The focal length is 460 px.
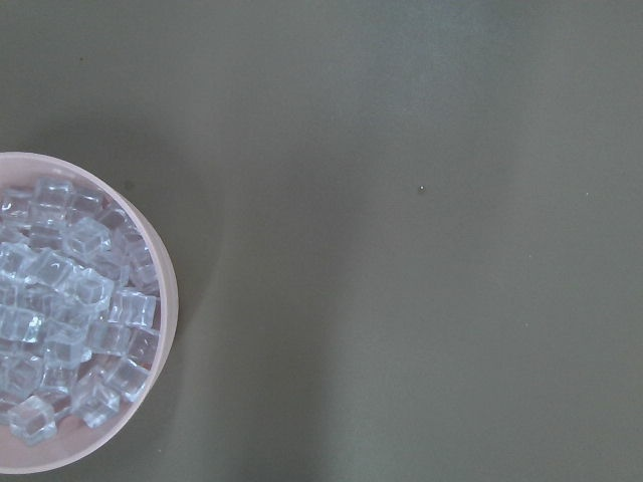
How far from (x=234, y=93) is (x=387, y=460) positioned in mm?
317

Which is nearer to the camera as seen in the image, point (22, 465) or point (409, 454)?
point (22, 465)

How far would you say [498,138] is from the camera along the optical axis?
1.192ft

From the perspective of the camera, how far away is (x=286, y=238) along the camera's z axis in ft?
1.22

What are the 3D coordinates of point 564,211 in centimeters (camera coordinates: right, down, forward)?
(18.6, -2.2, 35.9)

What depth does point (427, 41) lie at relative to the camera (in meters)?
0.37

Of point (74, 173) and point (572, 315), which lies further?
point (572, 315)

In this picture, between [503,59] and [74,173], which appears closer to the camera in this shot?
[74,173]

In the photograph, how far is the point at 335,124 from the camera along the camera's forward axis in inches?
14.67

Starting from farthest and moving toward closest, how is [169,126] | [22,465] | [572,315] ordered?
1. [169,126]
2. [572,315]
3. [22,465]

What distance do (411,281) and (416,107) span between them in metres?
0.14

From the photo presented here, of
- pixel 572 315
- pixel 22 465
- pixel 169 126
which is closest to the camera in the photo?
pixel 22 465

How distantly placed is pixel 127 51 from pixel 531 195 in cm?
34.8

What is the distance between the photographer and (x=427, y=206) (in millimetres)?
366

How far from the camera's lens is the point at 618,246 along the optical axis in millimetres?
355

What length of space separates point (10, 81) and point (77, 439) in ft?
0.98

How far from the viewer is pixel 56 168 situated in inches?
11.99

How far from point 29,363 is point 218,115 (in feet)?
0.75

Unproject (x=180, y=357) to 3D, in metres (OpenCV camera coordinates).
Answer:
(-0.116, 0.096, 0.377)

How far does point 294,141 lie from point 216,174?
0.227 ft

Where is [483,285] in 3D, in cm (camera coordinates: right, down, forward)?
(12.5, 3.6, 36.2)

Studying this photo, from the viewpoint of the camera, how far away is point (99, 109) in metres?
0.39

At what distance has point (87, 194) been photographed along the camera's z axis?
0.33 metres
